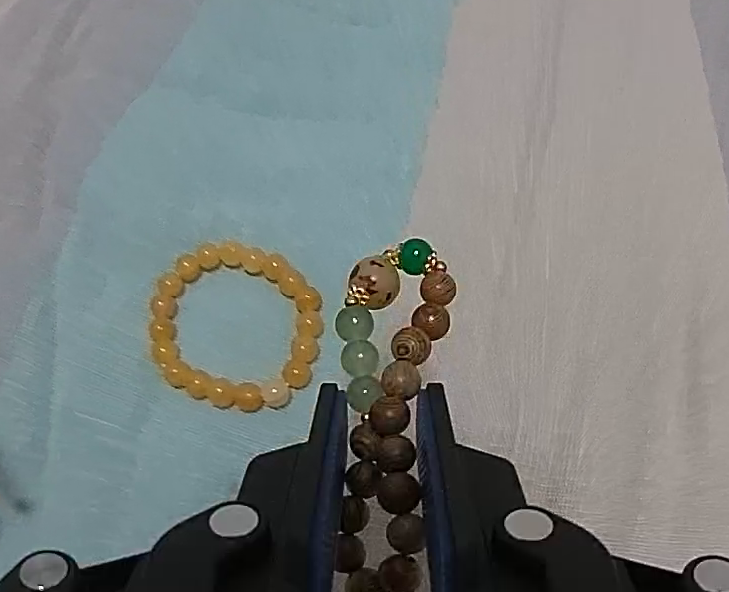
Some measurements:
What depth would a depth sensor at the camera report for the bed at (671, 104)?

0.281m

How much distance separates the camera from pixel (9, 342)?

0.224m

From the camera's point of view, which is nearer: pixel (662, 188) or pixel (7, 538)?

Pixel (7, 538)

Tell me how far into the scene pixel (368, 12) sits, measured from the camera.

0.312m

